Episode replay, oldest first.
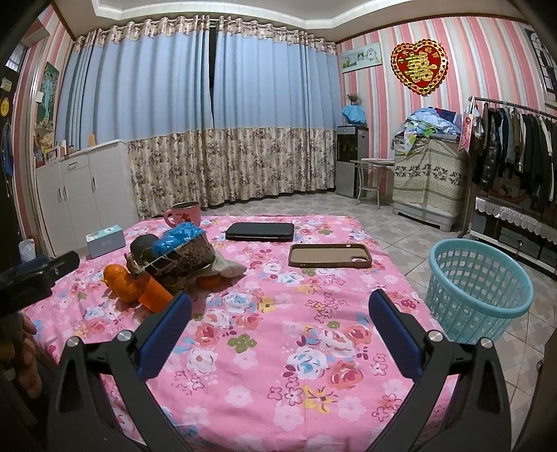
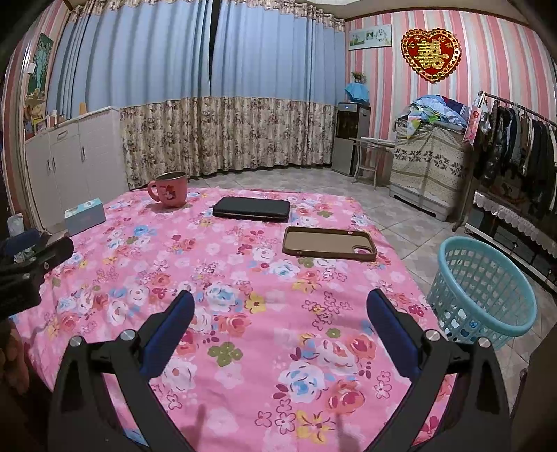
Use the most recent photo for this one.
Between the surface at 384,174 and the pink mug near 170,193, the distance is 255.4 centimeters.
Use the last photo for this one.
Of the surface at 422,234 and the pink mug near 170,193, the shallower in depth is the pink mug near 170,193.
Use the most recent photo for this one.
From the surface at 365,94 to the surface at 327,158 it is 112.7 centimeters.
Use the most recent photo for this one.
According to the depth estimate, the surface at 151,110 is 170.6 centimeters from the camera.
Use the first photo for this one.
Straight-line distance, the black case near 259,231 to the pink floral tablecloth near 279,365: 32.6 centimeters.
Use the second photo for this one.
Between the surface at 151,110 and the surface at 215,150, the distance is 90.7 centimeters.
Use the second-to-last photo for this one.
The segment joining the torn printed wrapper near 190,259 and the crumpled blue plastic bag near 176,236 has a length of 5.1 centimeters.
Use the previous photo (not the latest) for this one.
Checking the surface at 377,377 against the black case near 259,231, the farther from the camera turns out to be the black case near 259,231.
